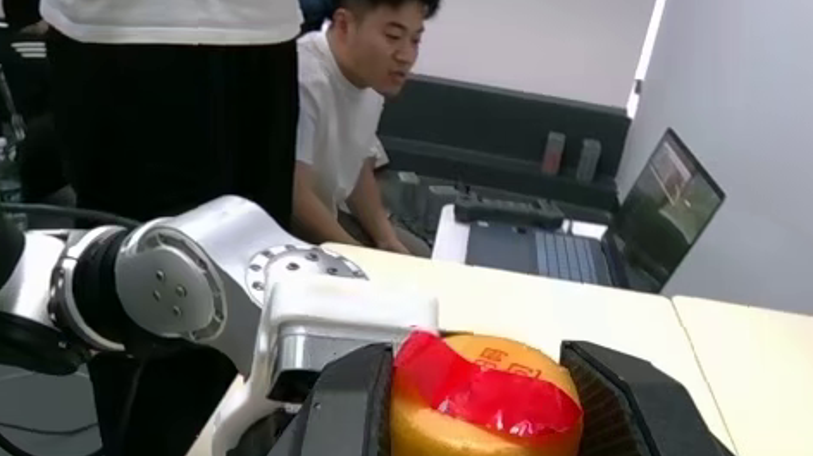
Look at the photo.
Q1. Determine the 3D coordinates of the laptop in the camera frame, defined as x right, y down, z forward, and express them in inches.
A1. (14.2, -5.3, 36.6)

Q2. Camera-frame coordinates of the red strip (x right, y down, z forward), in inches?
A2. (0.4, 0.5, 3.4)

